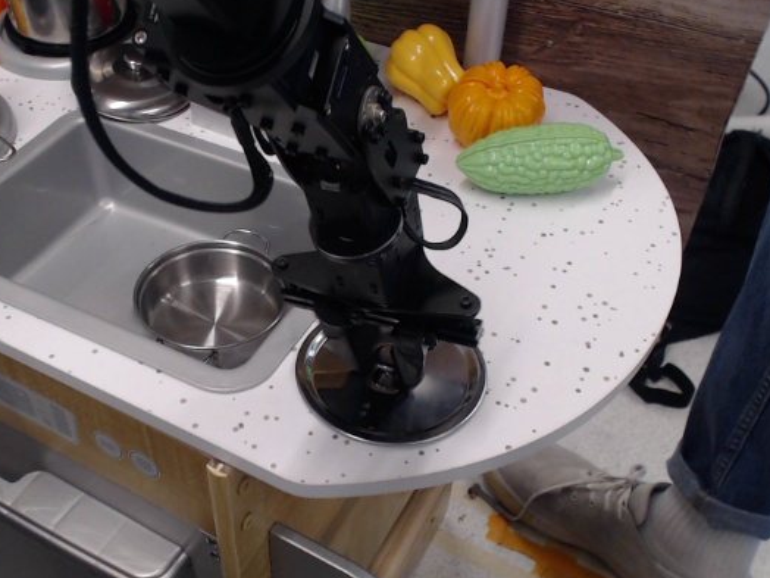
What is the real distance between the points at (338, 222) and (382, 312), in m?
0.074
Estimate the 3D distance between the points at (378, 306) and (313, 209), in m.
0.064
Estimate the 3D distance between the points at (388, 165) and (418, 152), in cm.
3.2
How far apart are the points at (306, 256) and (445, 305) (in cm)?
7.5
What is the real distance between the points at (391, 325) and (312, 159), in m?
0.107
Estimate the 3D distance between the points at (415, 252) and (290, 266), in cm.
6.0
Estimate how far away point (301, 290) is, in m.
0.446
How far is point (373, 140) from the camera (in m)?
0.321
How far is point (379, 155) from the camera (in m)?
0.329
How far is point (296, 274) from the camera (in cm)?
42.9
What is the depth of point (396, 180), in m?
0.351
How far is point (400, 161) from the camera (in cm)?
35.0
